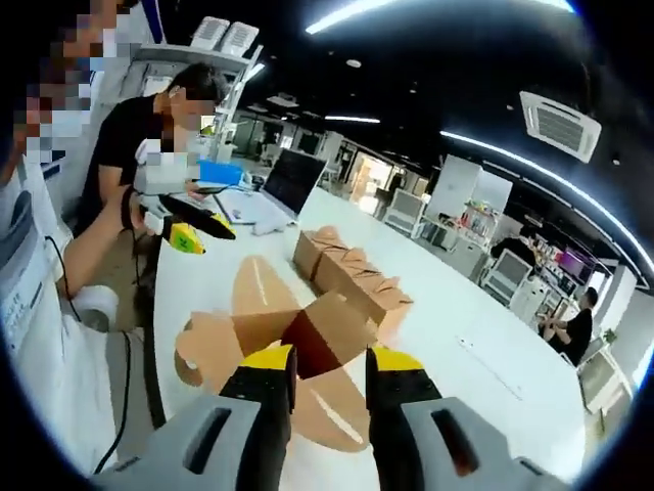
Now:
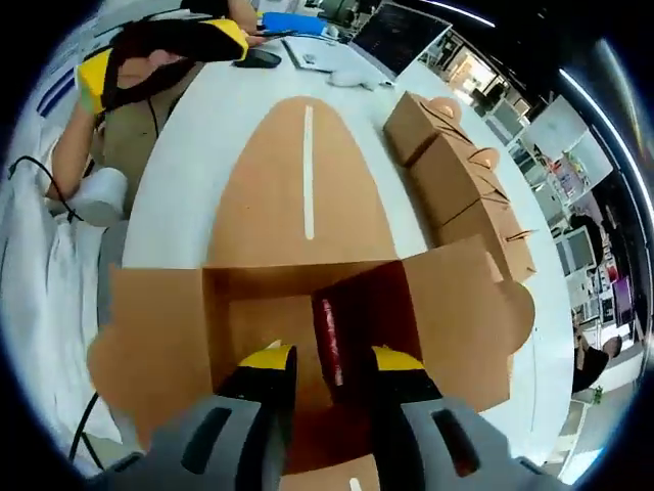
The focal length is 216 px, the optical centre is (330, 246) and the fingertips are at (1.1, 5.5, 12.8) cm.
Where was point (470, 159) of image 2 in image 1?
[343, 259]
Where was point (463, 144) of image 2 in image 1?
[340, 253]
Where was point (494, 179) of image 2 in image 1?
[364, 265]
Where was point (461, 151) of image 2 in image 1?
[337, 258]
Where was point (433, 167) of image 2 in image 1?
[324, 273]
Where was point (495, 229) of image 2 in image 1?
[364, 290]
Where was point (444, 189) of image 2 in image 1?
[333, 284]
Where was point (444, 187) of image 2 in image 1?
[333, 282]
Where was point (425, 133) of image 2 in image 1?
[315, 255]
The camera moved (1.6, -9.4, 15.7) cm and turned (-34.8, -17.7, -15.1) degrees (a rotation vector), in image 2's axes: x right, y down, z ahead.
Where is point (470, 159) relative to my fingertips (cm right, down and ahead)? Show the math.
In image 1: (343, 259)
Lens distortion: too large to triangulate
Depth ≈ 19.1 cm
Right of the camera ≈ 15.8 cm
Down from the camera ≈ -9.9 cm
From the fingertips = (right, down, depth) - fingertips = (15.8, -9.9, 19.1) - (1.1, 5.5, 12.8) = (14.7, -15.4, 6.3) cm
Between the fingers? no
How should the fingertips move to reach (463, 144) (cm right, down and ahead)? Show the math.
In image 1: (340, 253)
Lens distortion: too large to triangulate
Depth ≈ 21.5 cm
Right of the camera ≈ 17.0 cm
Down from the camera ≈ -13.1 cm
From the fingertips = (right, down, depth) - fingertips = (17.0, -13.1, 21.5) - (1.1, 5.5, 12.8) = (15.9, -18.6, 8.7) cm
Between the fingers? no
